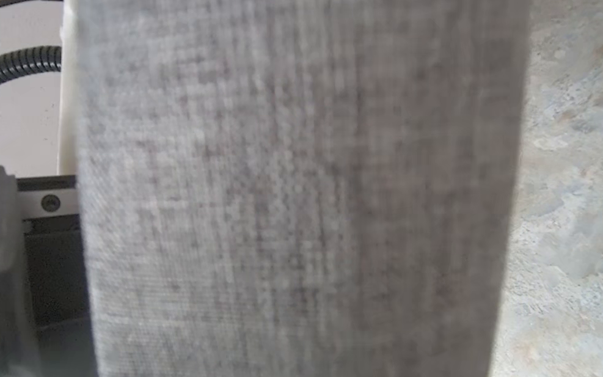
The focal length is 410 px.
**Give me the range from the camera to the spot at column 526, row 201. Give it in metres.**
Around 0.247 metres.

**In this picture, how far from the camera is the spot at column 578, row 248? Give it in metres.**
Around 0.222 metres.

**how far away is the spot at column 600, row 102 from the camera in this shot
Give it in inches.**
Around 8.6 inches.

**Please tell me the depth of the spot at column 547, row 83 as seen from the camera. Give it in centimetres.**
Around 24.2 centimetres.

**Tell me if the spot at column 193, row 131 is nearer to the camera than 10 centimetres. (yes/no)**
Yes.

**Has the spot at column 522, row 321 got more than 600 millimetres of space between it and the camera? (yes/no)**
No.

